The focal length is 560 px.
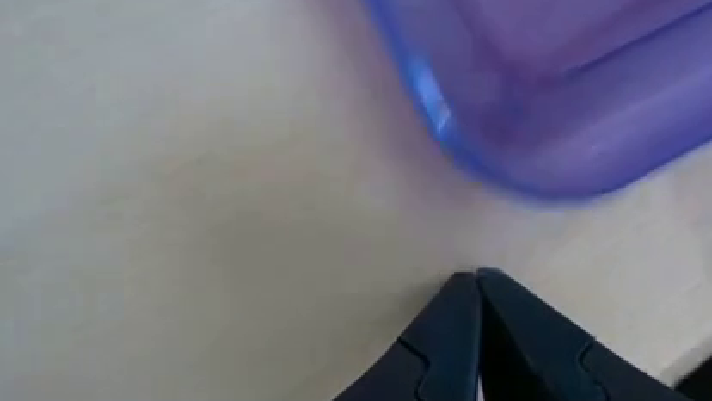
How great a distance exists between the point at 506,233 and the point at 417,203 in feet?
0.059

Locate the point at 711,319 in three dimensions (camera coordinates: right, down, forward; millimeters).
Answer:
(73, 24, 108)

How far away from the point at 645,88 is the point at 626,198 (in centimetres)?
2.1

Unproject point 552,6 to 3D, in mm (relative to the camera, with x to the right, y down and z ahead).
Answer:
(37, -37, 101)

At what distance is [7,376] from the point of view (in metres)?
0.089

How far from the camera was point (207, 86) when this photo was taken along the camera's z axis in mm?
93

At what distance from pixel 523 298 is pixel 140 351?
6.2 cm

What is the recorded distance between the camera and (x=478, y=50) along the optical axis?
100 mm

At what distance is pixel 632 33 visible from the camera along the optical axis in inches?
4.09

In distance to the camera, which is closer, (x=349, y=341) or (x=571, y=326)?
(x=571, y=326)

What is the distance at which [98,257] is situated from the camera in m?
0.091

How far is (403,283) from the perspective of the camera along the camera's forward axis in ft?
0.323

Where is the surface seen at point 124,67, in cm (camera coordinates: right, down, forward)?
(-3.7, -2.1, 9.2)

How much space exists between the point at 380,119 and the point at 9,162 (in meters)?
0.058

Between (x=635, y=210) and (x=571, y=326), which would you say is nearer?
(x=571, y=326)

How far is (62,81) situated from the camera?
90 mm

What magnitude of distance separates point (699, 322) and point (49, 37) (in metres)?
0.129

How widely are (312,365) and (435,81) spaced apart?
0.054m

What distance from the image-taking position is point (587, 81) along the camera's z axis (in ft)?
0.333

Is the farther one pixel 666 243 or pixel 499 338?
pixel 666 243

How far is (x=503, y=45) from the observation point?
100mm
